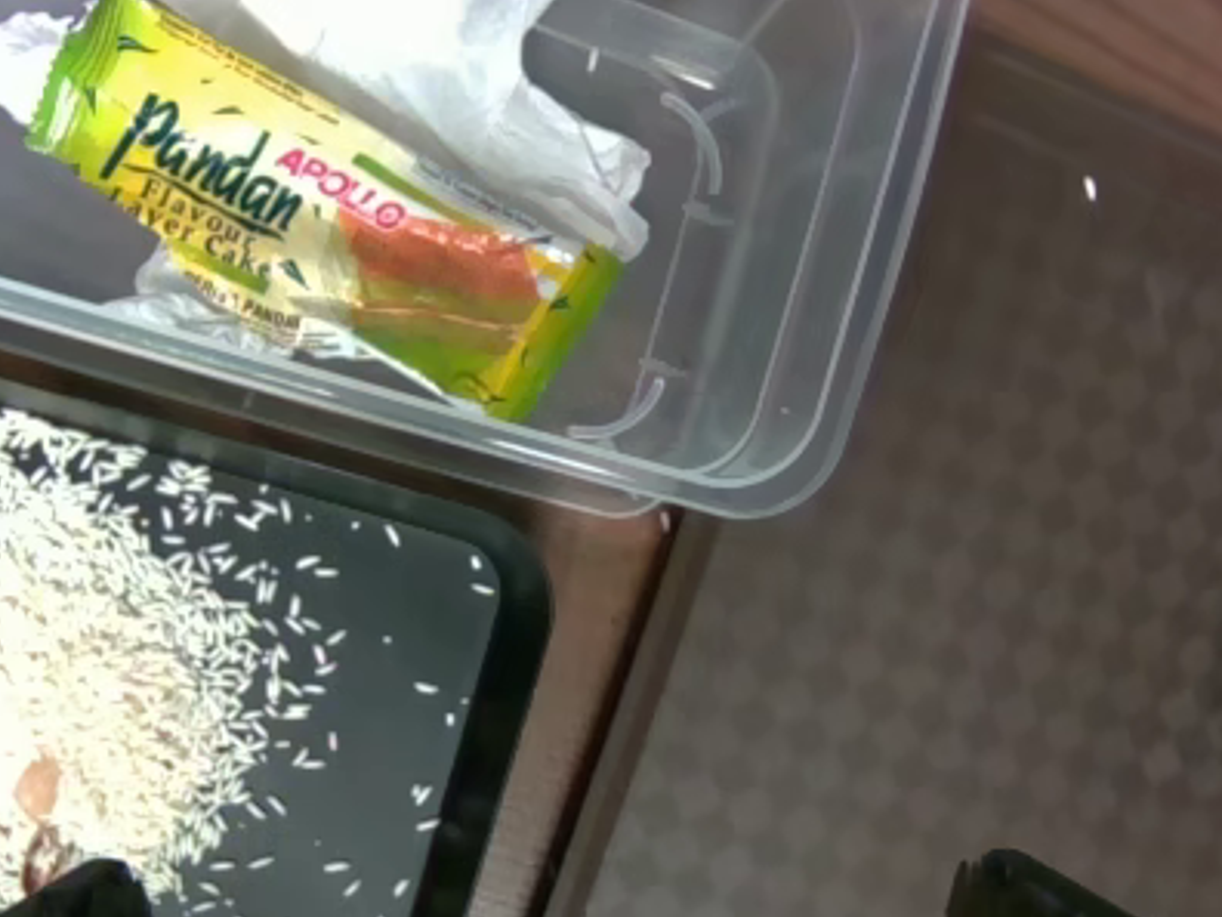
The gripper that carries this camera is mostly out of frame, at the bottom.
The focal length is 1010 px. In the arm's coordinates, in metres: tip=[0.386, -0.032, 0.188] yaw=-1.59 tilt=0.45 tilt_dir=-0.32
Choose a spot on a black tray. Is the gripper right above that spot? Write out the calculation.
Black tray: pixel (452, 634)
Where the gripper would land: (444, 654)
Offset right in the picture ≈ 0.002 m
Offset up in the picture ≈ 0.005 m
Picture right, in the arm's axes = (cos(yaw), sin(yaw)) = (cos(-1.59), sin(-1.59)) = (-0.019, -1.000)
Picture up, in the arm's axes = (-sin(yaw), cos(yaw)) = (1.000, -0.019)
Move = offset right × picture right + offset up × picture up = 0.002 × (-0.019, -1.000) + 0.005 × (1.000, -0.019) = (0.005, -0.002) m
Goal = tip + move = (0.386, -0.032) + (0.005, -0.002) = (0.391, -0.034) m
Length of the move = √(0.005² + (-0.002)²) = 0.005 m
Lined up (within 0.02 m)? 0.005 < 0.02, so yes
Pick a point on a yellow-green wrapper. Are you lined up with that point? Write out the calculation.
Yellow-green wrapper: pixel (328, 233)
Where the gripper would land: (444, 654)
Offset right in the picture ≈ -0.031 m
Offset up in the picture ≈ 0.108 m
Picture right, in the arm's axes = (cos(yaw), sin(yaw)) = (cos(-1.59), sin(-1.59)) = (-0.019, -1.000)
Picture up, in the arm's axes = (-sin(yaw), cos(yaw)) = (1.000, -0.019)
Move = offset right × picture right + offset up × picture up = -0.031 × (-0.019, -1.000) + 0.108 × (1.000, -0.019) = (0.109, 0.029) m
Goal = tip + move = (0.386, -0.032) + (0.109, 0.029) = (0.495, -0.003) m
Length of the move = √(0.109² + 0.029²) = 0.113 m
Lined up (within 0.02 m)? 0.113 ≥ 0.02, so no
